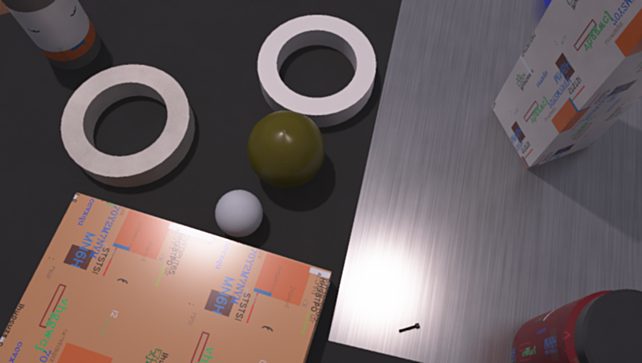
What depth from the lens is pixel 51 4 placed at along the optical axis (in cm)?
47.0

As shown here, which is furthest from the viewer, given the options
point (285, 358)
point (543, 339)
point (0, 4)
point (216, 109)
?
point (0, 4)

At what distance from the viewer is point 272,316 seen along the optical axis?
16.62 inches

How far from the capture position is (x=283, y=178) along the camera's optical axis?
1.488 feet

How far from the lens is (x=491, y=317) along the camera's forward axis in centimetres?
45.3

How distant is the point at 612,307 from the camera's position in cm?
32.8

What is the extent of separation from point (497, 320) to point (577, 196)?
13.8cm

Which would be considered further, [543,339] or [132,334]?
[132,334]

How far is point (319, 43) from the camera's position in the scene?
55.3 centimetres

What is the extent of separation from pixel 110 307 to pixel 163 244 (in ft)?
0.202

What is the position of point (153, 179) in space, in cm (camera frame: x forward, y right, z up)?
(49.7, -15.1, 0.2)

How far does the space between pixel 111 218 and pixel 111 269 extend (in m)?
0.043

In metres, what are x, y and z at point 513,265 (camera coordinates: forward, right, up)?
(0.470, 0.164, -0.071)

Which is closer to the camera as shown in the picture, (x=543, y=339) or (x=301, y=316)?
(x=543, y=339)

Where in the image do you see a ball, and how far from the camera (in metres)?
(238, 213), 0.448 metres

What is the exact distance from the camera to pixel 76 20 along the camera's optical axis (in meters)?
0.503

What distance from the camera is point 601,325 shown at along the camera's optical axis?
324mm

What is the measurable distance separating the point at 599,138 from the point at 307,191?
0.911 feet
